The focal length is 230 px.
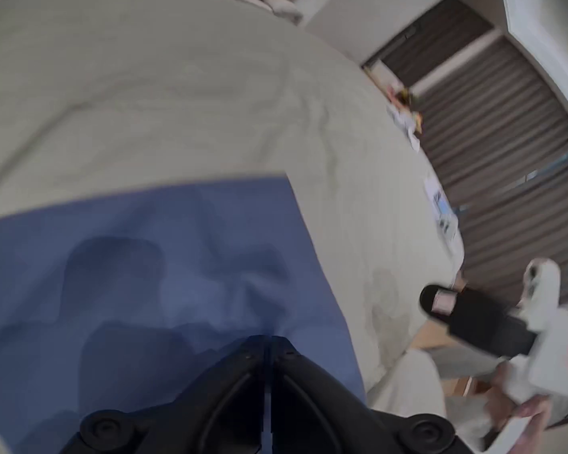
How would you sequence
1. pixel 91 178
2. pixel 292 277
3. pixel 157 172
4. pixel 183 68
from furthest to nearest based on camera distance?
1. pixel 183 68
2. pixel 292 277
3. pixel 157 172
4. pixel 91 178

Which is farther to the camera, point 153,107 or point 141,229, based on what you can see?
point 153,107

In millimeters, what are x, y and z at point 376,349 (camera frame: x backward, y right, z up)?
(-230, 111, -143)

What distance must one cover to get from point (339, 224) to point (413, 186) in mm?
382

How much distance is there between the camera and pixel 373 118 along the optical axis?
55.8 centimetres

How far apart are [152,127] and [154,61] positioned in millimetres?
122

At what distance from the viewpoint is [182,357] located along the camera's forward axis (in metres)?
0.118

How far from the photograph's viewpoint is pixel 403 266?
0.335 meters

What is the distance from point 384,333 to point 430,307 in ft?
0.305

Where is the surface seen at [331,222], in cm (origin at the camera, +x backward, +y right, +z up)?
(-26.2, 5.6, 0.6)

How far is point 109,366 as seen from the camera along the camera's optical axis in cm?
8.8

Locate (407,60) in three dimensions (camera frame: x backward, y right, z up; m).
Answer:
(-2.466, 1.850, 2.476)

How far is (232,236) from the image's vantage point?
0.174 metres

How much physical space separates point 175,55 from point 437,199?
0.770 metres

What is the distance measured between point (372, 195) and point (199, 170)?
0.896ft

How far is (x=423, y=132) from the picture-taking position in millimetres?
2562

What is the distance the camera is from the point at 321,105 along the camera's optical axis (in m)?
0.386

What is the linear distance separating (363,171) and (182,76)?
0.308 meters

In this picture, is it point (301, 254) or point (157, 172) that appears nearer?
point (157, 172)

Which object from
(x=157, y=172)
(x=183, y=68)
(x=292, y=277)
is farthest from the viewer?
(x=183, y=68)

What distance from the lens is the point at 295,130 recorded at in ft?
0.965

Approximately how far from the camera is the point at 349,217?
286 millimetres

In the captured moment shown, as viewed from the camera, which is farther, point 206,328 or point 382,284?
point 382,284
